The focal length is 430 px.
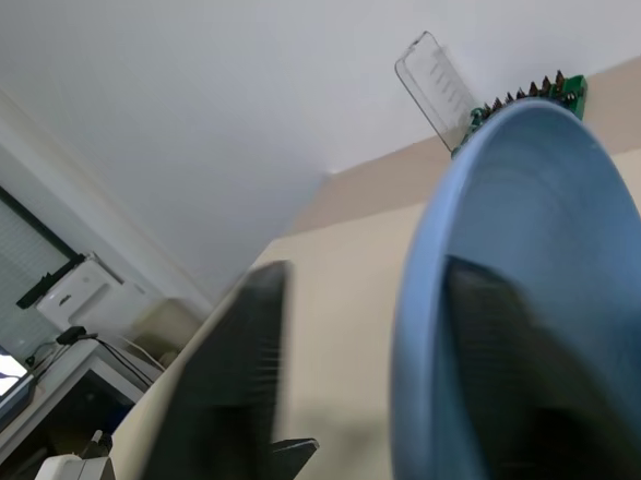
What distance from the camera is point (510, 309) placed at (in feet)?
0.236

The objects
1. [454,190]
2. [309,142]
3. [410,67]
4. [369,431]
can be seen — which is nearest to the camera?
[454,190]

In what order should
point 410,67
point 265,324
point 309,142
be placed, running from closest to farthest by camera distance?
point 265,324 < point 410,67 < point 309,142

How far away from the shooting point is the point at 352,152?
0.833 m

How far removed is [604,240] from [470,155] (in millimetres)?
108

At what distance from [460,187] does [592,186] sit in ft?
0.350

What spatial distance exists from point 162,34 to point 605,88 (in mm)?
758

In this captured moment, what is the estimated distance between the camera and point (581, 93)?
486 mm

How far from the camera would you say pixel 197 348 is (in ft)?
0.241

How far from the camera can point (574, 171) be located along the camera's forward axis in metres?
0.164

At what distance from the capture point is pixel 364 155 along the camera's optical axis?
32.46 inches

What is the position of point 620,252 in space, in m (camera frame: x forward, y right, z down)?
(0.175, 0.122, 0.005)

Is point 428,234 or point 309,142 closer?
point 428,234

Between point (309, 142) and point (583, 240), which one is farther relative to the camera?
point (309, 142)

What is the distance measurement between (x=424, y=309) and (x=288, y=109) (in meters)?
0.797

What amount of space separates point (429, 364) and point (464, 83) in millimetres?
642

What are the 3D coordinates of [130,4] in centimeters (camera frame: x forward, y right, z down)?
(82.6, -36.3, -45.0)

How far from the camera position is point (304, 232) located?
74.2 centimetres

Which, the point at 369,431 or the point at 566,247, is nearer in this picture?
the point at 566,247

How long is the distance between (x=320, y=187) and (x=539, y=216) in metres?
0.750

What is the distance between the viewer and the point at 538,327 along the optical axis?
71 millimetres

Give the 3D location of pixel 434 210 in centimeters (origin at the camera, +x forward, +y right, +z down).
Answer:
(9.3, 2.4, -0.6)

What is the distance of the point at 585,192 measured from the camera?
0.552 feet
